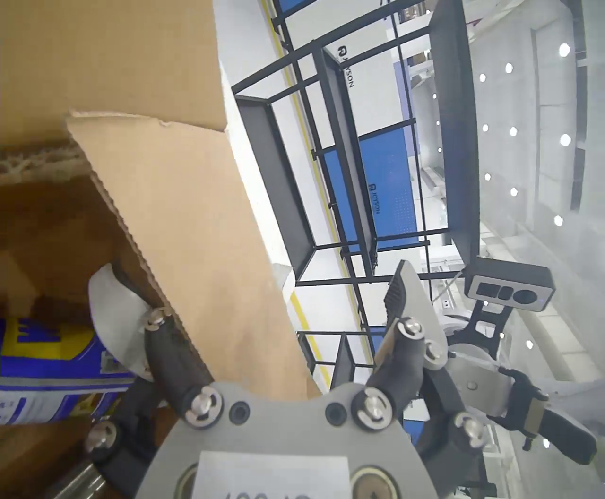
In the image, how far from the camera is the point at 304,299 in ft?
7.048

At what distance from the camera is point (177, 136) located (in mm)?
116

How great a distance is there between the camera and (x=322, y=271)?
8.975ft

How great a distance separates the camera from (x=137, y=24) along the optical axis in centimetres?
8.6

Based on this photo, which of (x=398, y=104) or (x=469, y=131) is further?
(x=398, y=104)

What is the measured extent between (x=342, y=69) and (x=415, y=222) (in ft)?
7.963

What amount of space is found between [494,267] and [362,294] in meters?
3.531

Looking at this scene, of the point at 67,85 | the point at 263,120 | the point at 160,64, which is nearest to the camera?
the point at 67,85

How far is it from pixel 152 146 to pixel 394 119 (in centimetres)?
280.7

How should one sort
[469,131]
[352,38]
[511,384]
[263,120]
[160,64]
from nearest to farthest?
[160,64], [511,384], [469,131], [263,120], [352,38]

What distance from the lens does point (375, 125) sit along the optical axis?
2.366 m

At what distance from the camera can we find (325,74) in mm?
602

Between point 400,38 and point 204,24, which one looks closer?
point 204,24

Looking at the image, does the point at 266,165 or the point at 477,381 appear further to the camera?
the point at 266,165

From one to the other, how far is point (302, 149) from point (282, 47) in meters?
1.021

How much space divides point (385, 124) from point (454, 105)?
2.040 meters

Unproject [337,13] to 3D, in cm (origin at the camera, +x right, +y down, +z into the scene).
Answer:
(44.9, -224.5, 196.9)

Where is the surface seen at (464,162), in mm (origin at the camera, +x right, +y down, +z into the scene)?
(502, -262, 624)

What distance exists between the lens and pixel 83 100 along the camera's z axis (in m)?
0.076

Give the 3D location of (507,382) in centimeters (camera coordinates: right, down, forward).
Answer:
(18.1, 10.7, 17.3)

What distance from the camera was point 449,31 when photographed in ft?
1.654

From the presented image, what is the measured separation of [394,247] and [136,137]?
10.666 ft

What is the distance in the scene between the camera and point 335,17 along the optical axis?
1988 mm
